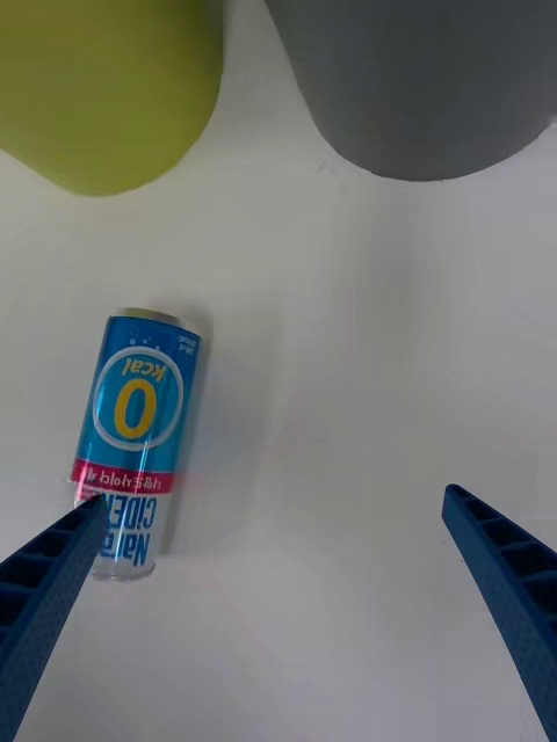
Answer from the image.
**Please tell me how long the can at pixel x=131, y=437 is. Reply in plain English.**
That's around 5.2 inches.

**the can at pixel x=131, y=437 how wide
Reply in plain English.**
My estimate is 2.0 inches.

